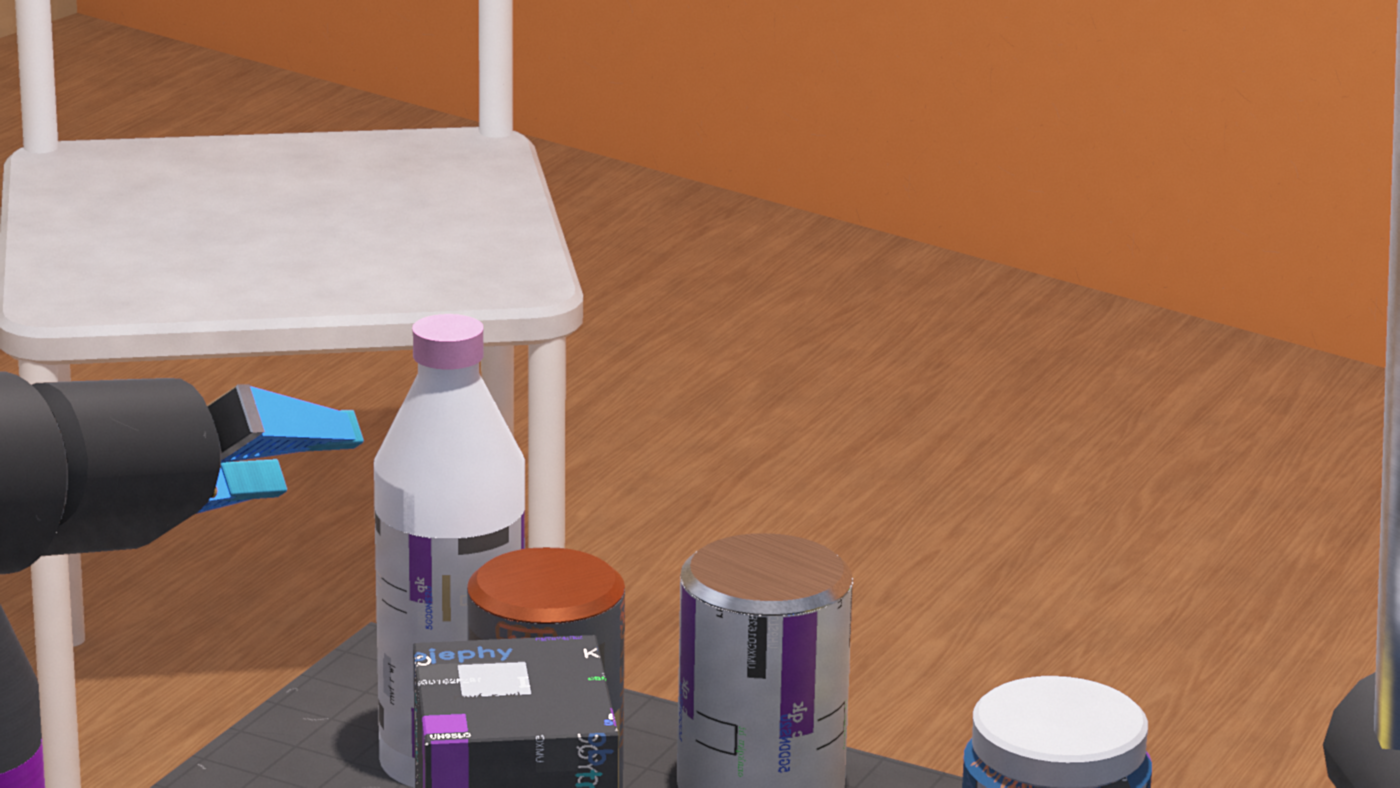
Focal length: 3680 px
> What's the distance between the can at pixel (763, 664) and the bottle at pixel (437, 515) (metres)?
0.15 m
> How far does the surface at (1340, 706) sit from the surface at (805, 679) (metres)?
0.24 m
> So how far away from us is the can at pixel (763, 664) in this picture (metres)?
1.56 m
> Please tell me the depth of the bottle at pixel (437, 515) as seen from the camera. Answer in metres.
1.57 m
